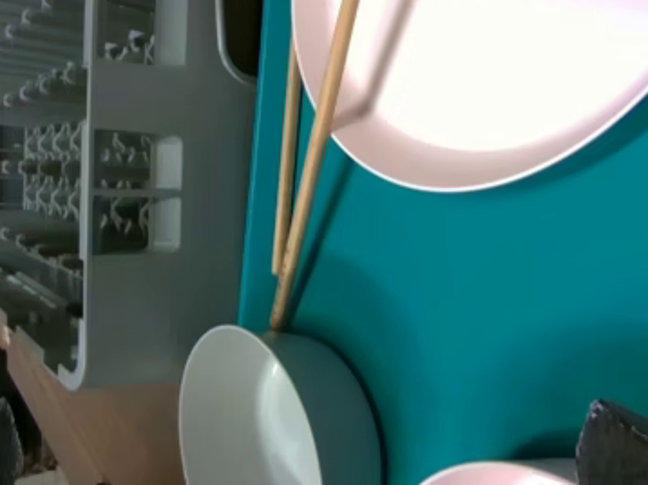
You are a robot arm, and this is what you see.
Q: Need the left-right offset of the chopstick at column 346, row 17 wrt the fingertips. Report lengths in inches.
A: right by 0.7 in
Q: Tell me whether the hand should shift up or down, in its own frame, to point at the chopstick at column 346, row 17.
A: up
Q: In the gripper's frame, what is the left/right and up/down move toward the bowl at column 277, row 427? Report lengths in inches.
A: left by 0.4 in, down by 6.6 in
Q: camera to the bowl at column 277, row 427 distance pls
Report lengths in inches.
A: about 12.6 in
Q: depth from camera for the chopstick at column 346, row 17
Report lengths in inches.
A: about 9.0 in
